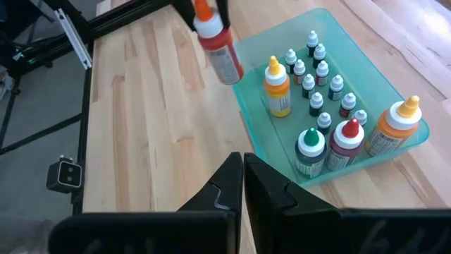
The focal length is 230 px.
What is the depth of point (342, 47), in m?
0.355
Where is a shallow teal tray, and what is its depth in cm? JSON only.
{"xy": [275, 131], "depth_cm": 36.7}
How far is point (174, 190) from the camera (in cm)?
37.2
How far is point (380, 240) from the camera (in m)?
0.036
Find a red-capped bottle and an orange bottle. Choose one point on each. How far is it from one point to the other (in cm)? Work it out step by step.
Red-capped bottle: at (215, 38), depth ≈ 22.8 cm
Orange bottle: at (397, 126), depth ≈ 23.4 cm
Difference across the image ≈ 20.6 cm
Depth difference = 23.4 - 22.8 = 0.6 cm
Total distance = √(difference across the image² + depth difference²) = √(20.6² + 0.6²) = 20.6 cm
